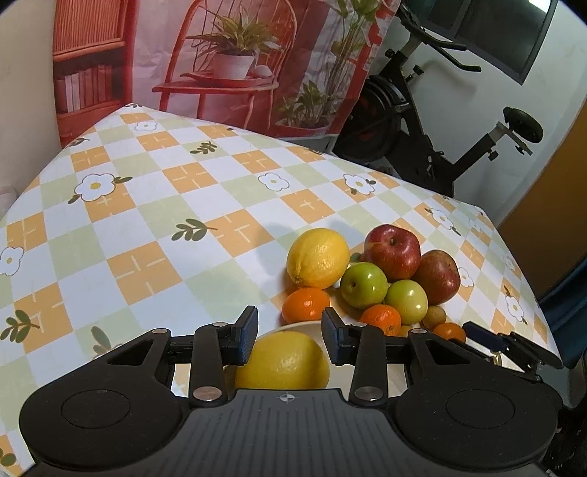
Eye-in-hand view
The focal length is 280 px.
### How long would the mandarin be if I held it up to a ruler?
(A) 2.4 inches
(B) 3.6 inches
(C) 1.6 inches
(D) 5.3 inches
C

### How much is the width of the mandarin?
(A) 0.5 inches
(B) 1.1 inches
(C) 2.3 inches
B

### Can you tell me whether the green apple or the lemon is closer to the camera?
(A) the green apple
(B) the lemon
B

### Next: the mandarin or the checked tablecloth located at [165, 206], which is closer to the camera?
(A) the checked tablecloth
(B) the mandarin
B

